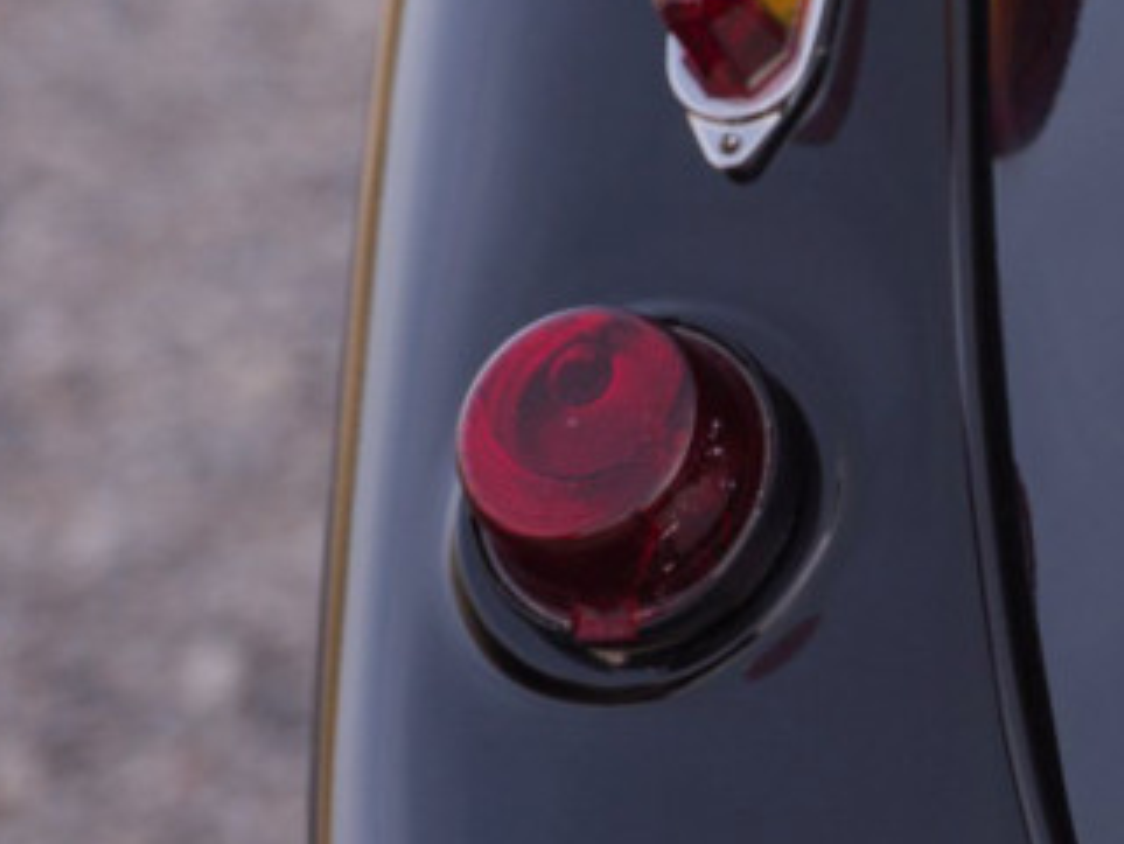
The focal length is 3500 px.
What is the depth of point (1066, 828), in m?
0.63
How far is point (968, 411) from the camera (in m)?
0.67
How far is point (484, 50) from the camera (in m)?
0.73
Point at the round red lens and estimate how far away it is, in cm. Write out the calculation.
Pixel: (614, 471)
Opposite edges: (597, 309), (632, 646)
Size in the image = sqrt((632 - 597)^2 + (646 - 309)^2) = 339 px
Real size ≈ 6.4 cm
Depth = focal length * real size / size in the image = 3500 * 6.4 / 339 = 66.1 cm
